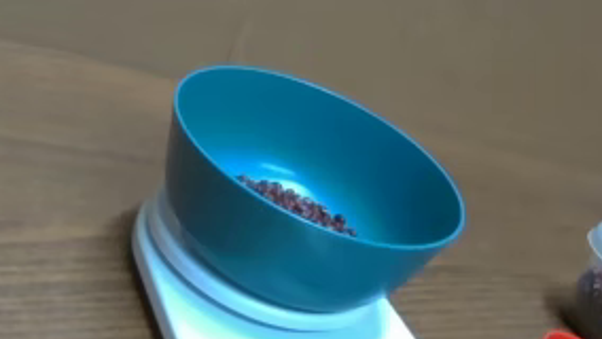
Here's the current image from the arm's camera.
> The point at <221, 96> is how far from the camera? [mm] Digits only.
414
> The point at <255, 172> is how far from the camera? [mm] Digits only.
446
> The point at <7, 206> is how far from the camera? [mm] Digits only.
383
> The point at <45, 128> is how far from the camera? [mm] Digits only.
474
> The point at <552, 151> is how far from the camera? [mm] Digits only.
937
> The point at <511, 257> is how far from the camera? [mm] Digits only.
618
